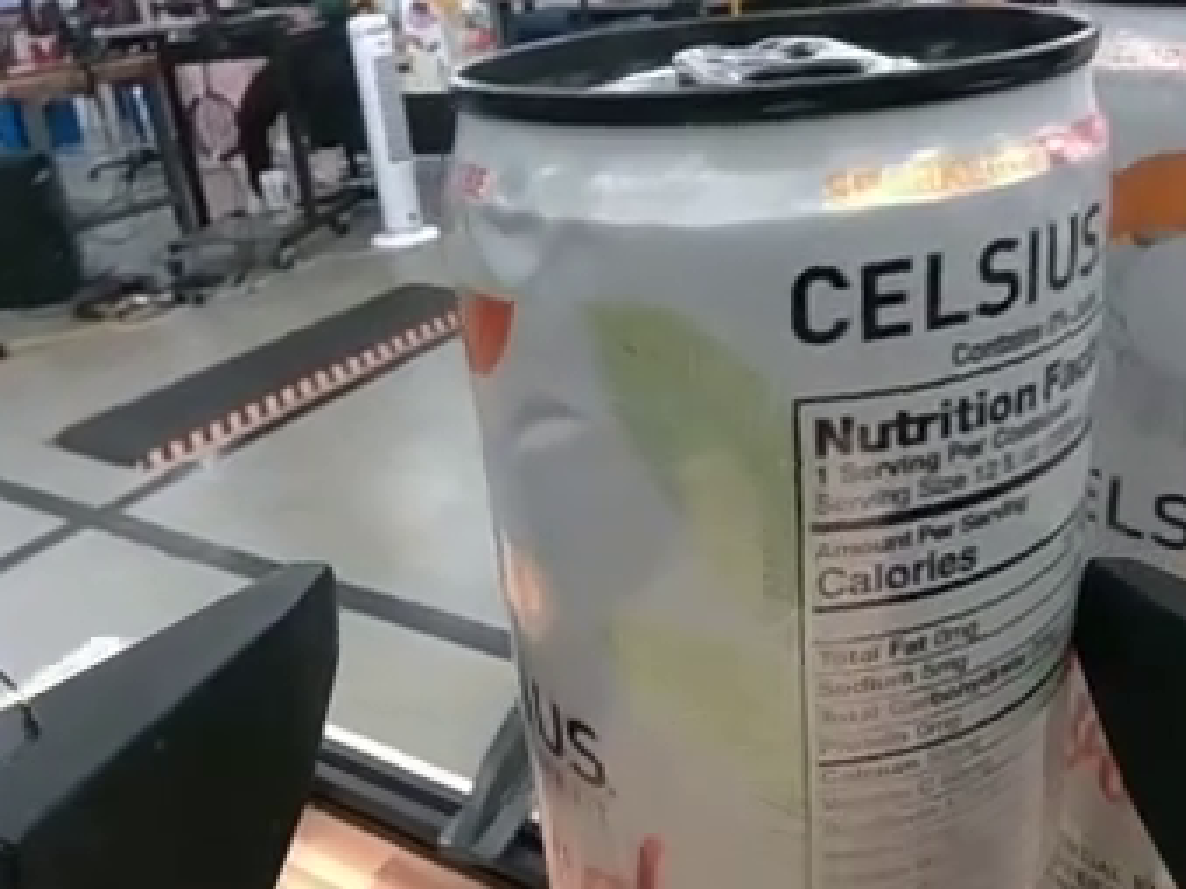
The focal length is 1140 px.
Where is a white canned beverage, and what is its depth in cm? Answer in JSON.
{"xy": [781, 260], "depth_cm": 8.0}
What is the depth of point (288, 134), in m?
4.58
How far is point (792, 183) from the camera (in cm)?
8.0
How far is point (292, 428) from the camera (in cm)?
296.1
